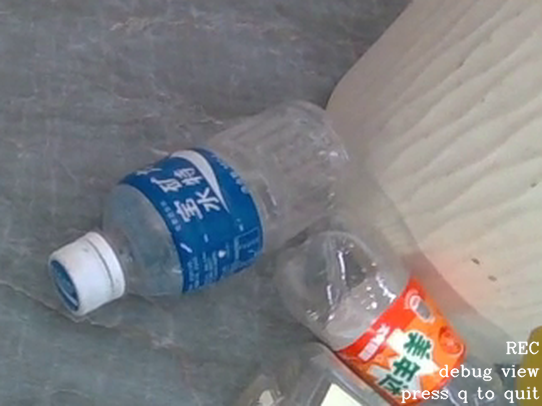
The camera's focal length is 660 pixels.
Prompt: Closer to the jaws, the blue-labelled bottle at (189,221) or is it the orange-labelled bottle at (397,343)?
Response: The blue-labelled bottle.

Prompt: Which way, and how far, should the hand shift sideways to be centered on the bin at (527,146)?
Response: Right: 0.13 meters.

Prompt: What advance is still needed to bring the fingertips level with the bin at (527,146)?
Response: About 0.16 meters.

